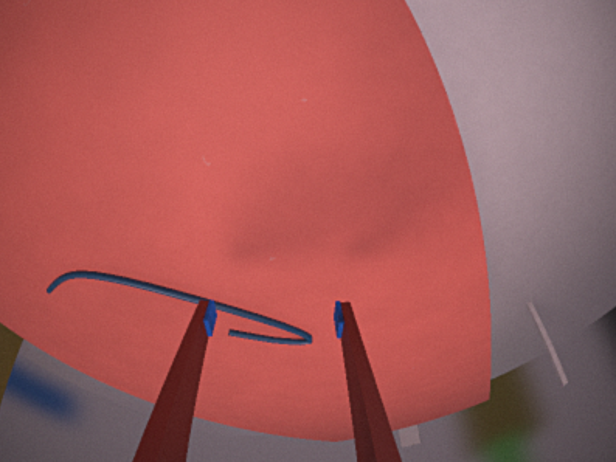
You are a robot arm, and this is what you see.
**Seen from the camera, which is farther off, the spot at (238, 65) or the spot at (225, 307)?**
spot at (225, 307)

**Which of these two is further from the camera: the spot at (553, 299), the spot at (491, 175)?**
spot at (553, 299)

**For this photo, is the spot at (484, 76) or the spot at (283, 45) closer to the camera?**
spot at (283, 45)

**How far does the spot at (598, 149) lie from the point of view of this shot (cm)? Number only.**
82.1

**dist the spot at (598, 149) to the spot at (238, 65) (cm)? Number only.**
158.2

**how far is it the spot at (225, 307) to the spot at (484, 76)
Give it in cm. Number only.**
91.5

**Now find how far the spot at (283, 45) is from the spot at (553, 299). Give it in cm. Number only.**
267.4

